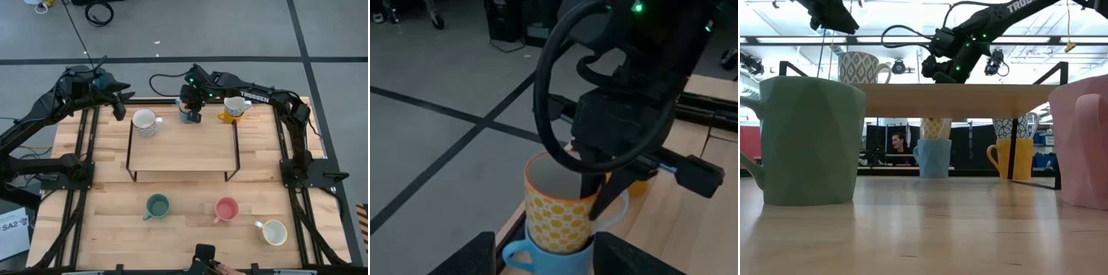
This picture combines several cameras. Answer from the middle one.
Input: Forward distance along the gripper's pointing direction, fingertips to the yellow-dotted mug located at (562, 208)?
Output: About 22.8 cm, forward only.
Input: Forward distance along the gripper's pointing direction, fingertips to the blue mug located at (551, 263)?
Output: About 26.6 cm, forward only.
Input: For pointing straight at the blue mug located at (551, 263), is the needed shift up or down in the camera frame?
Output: Down from the camera's view.
